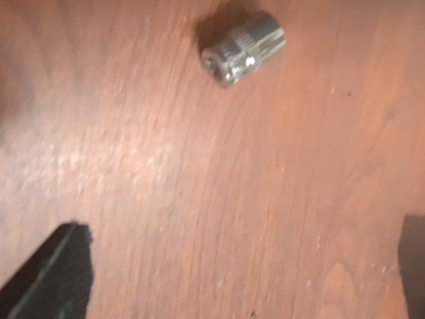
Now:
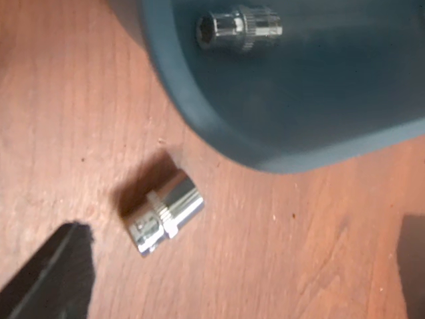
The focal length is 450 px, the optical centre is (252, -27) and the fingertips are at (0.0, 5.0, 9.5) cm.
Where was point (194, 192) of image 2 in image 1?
[278, 32]
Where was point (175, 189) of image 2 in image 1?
[257, 27]
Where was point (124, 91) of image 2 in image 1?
out of view
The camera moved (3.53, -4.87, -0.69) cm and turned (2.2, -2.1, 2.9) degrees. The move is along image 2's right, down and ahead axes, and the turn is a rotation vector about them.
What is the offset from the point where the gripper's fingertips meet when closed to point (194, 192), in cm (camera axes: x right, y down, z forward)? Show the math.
Same point in image 1: (278, 32)
Lens distortion: small
Without the rotation = (278, 32) rotated by (-2.2, 2.1, -2.9) degrees = (298, 48)
Shift in y = 48 − 192 = -144 px
Pixels from centre = 48 − (-27) = 75 px
Depth = (focal length × move down − pixels from centre × move ahead) / shift = (450 × (-4.87) − 75 × (-0.69)) / (-144) = (-2191.5 − (-51.75)) / (-144) = -2139.75 / (-144) = 14.9 cm
Right of the camera ≈ -1.9 cm
Down from the camera ≈ 6.8 cm
Offset = (right, down, depth) − fingertips = (-1.9, 6.8, 14.9) − (0.0, 5.0, 9.5) = (-1.9, 1.8, 5.4) cm
Would closing now pinch that exact spot? no
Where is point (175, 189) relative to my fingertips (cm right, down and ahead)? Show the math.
Same point in image 1: (257, 27)
Lens distortion: small
Without the rotation = (257, 27) rotated by (-2.2, 2.1, -2.9) degrees = (277, 44)
Shift in y = 44 − 189 = -145 px
Pixels from centre = 44 − (-27) = 71 px
Depth = (focal length × move down − pixels from centre × move ahead) / shift = (450 × (-4.87) − 71 × (-0.69)) / (-145) = (-2191.5 − (-48.99)) / (-145) = -2142.51 / (-145) = 14.8 cm
Right of the camera ≈ -2.5 cm
Down from the camera ≈ 6.6 cm
Offset = (right, down, depth) − fingertips = (-2.5, 6.6, 14.8) − (0.0, 5.0, 9.5) = (-2.5, 1.6, 5.3) cm
Would closing now pinch that exact spot? no
